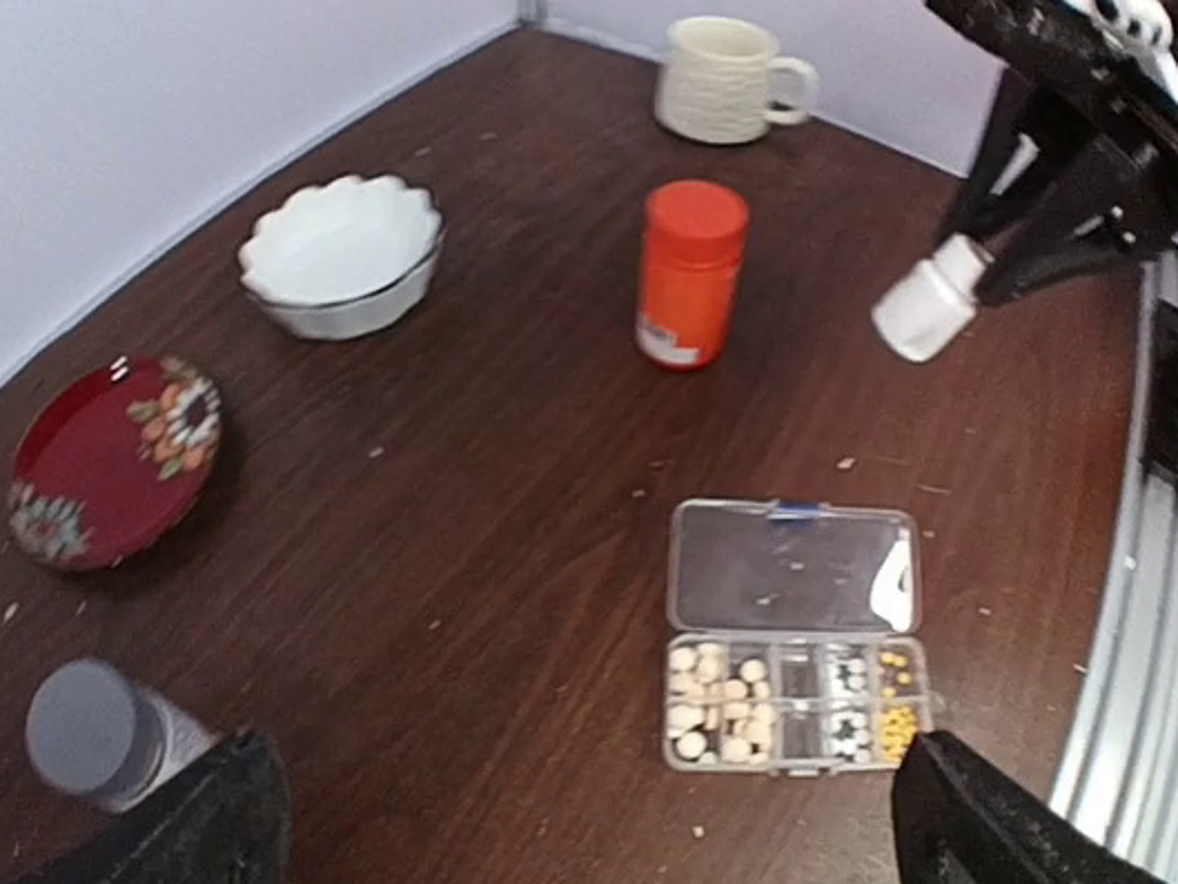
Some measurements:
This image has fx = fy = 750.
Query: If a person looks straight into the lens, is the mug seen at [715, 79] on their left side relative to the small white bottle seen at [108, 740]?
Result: Yes
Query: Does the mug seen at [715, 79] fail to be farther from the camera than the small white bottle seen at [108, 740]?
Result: No
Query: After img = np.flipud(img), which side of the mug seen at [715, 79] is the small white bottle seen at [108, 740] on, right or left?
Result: Left
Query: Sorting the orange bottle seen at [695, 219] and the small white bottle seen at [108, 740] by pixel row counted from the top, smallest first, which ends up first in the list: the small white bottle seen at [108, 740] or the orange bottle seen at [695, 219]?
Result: The orange bottle
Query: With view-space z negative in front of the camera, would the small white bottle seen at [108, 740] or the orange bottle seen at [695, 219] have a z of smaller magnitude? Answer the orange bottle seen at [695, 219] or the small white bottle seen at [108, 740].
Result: The small white bottle
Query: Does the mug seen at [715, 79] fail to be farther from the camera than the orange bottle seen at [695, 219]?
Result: No
